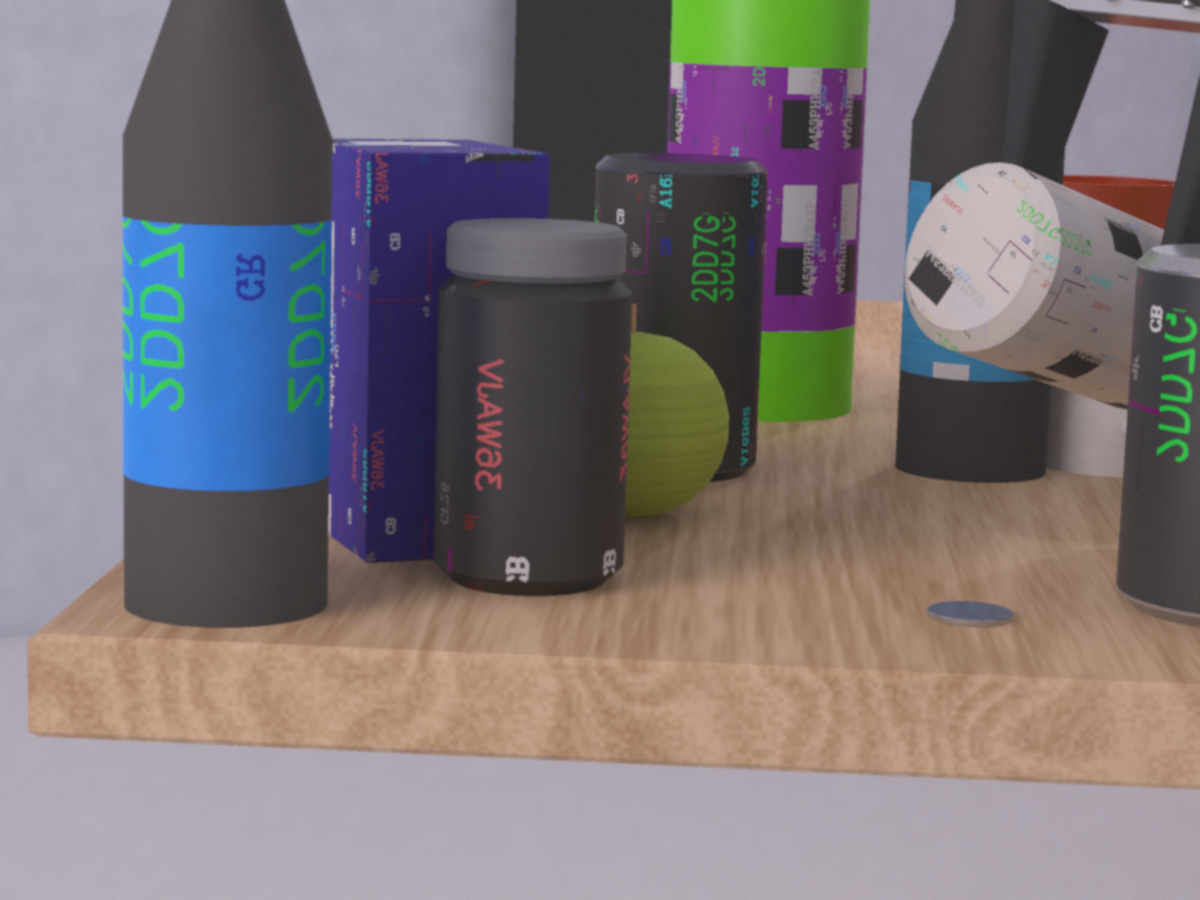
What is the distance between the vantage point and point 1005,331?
2.724ft

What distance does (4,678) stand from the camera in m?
3.327

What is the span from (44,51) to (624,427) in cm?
280.6

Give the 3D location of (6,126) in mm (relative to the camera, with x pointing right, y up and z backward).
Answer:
(-799, 435, -3418)

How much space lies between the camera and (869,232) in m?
4.321

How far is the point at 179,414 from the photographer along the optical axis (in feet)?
2.350

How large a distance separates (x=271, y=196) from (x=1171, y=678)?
283 millimetres

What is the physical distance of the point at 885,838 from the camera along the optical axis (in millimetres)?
2784

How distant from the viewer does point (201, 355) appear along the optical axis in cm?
71.2

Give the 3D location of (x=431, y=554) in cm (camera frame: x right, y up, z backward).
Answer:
(-5.5, -3.4, -82.2)

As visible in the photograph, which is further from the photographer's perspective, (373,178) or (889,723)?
(373,178)

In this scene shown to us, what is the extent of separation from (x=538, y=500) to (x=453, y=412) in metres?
0.038

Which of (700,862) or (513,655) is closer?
(513,655)

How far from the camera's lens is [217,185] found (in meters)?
0.704

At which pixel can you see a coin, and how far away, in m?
(970, 614), 0.761 m

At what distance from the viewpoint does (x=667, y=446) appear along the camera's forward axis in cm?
87.0

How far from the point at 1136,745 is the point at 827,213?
0.458 m

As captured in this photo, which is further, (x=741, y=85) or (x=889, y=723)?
(x=741, y=85)
